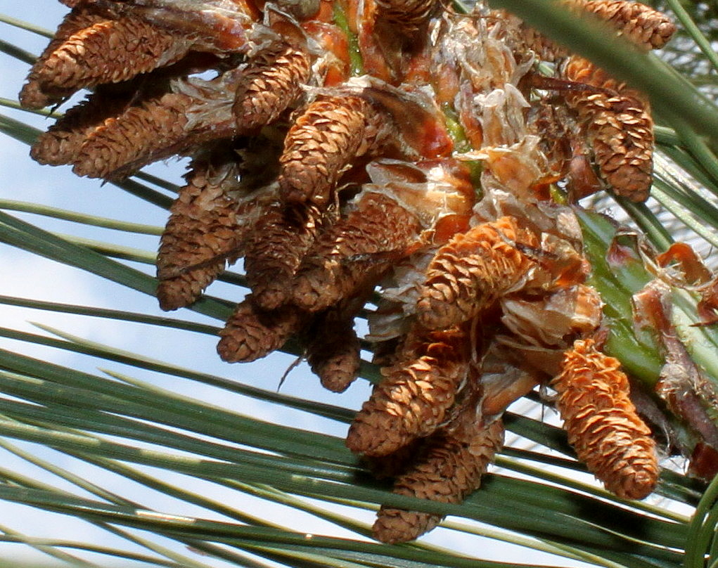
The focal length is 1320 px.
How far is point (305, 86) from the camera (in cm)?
16.9
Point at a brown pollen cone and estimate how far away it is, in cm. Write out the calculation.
Position in the image: (106, 55)
Endpoints: (31, 72), (182, 36)
Size in the image = sqrt((182 - 31)^2 + (72 - 36)^2) = 155 px
Real size: about 1.9 cm
Depth = focal length * real size / size in the image = 1320 * 1.9 / 155 = 16.2 cm
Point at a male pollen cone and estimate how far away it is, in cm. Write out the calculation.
Position in the image: (605, 422)
Endpoints: (574, 344), (640, 498)
Size in the image = sqrt((640 - 574)^2 + (498 - 344)^2) = 168 px
Real size: about 2.0 cm
Depth = focal length * real size / size in the image = 1320 * 2.0 / 168 = 15.7 cm
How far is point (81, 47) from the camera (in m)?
0.16
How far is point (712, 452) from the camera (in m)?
0.17
